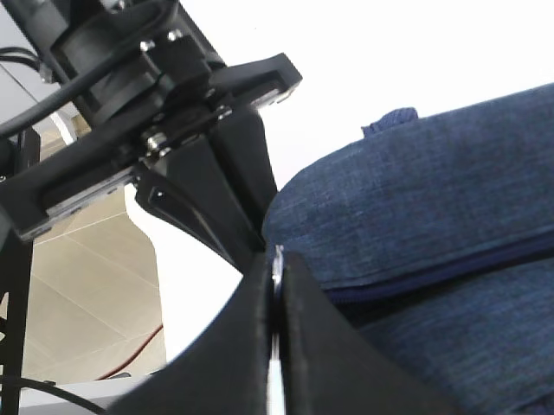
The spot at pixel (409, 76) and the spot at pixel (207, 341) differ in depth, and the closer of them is the spot at pixel (207, 341).
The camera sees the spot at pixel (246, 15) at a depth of 52 centimeters.
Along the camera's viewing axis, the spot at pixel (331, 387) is 6 centimeters out.
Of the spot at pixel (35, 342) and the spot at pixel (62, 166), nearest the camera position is the spot at pixel (62, 166).
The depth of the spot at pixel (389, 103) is 40 centimeters.
